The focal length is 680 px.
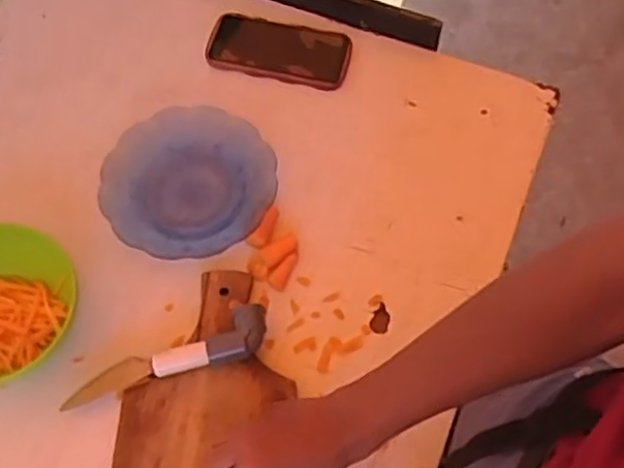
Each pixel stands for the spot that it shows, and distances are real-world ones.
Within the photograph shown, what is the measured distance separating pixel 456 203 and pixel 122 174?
360 mm

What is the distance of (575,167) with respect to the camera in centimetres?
158.6

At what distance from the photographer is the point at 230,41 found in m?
0.82

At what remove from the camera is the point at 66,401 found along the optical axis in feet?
2.08

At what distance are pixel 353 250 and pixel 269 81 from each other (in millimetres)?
239

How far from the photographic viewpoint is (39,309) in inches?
26.36

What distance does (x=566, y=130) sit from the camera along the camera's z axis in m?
1.61

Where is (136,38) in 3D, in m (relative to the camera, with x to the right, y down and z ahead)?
(-0.221, -0.246, 0.859)

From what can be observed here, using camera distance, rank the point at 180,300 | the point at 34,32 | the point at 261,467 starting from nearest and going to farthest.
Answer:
1. the point at 261,467
2. the point at 180,300
3. the point at 34,32

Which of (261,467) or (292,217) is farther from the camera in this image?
(292,217)

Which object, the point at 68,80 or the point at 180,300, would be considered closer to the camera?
the point at 180,300

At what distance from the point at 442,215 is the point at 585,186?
98.3cm

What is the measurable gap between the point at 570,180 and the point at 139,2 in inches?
42.60

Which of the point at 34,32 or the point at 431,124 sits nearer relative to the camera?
the point at 431,124

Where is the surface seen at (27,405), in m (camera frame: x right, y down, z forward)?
(-0.272, 0.164, 0.654)

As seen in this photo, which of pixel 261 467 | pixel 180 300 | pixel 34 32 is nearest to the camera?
pixel 261 467

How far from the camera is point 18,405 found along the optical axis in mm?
654

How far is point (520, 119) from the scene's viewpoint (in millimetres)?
791

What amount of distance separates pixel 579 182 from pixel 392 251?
101.9 cm

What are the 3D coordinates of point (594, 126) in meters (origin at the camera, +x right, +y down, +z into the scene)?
(0.675, -0.257, 1.641)

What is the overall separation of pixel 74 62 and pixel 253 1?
235 millimetres

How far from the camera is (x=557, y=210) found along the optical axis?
1544 millimetres

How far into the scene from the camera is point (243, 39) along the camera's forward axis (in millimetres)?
832
